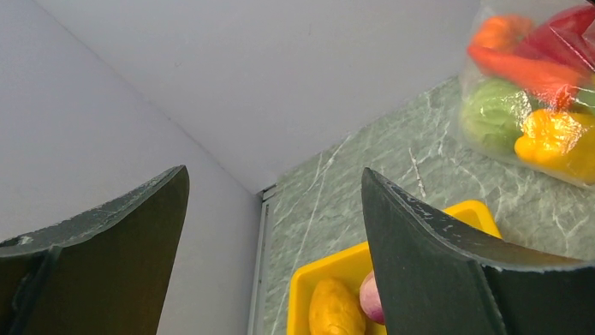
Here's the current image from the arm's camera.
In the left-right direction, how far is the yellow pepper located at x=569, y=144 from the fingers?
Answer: Approximately 10.7 inches right.
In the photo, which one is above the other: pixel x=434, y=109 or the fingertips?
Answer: In the photo, pixel x=434, y=109 is above the fingertips.
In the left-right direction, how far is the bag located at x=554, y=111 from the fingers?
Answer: Approximately 10.5 inches right.
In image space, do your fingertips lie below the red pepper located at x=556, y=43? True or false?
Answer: True.
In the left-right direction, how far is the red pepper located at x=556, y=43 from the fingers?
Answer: Approximately 11.9 inches right.
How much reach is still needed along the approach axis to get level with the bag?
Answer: Around 6.6 inches to go.
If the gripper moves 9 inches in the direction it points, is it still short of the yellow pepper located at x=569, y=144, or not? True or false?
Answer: False
